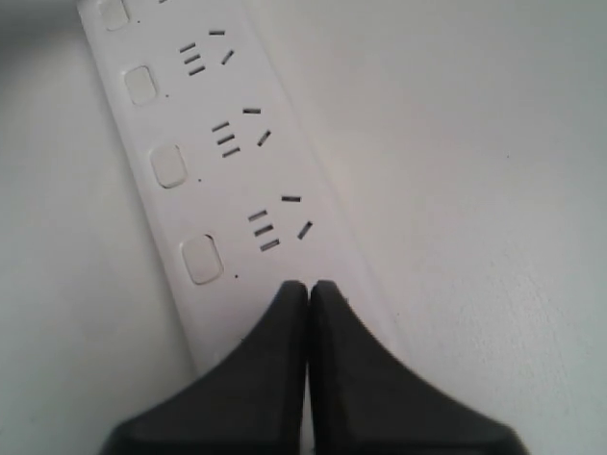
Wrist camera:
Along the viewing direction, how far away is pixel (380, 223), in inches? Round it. 8 inches
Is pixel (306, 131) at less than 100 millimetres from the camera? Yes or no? no
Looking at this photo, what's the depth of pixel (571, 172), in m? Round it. 0.20 metres
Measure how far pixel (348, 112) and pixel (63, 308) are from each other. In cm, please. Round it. 16 centimetres
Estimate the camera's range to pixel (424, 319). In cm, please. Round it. 19 centimetres
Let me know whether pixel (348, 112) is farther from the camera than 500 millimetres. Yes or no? no
